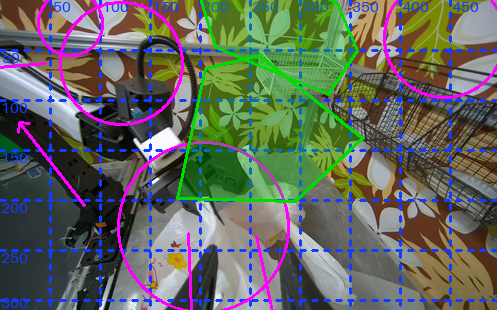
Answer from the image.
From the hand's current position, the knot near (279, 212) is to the right.
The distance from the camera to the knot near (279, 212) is 15.2 inches.
